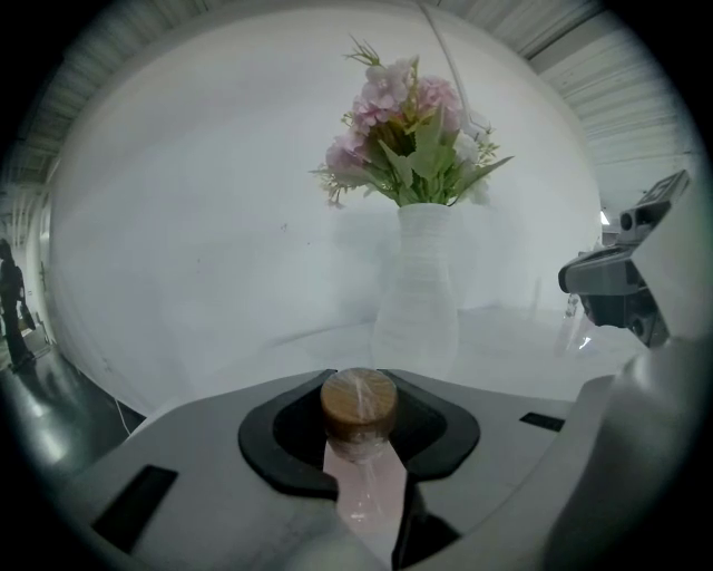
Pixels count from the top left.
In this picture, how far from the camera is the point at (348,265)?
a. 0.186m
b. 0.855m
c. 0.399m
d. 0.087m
c
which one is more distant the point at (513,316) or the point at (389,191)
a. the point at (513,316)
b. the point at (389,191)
a
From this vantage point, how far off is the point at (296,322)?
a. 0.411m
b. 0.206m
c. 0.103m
a
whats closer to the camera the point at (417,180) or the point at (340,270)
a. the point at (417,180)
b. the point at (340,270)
a
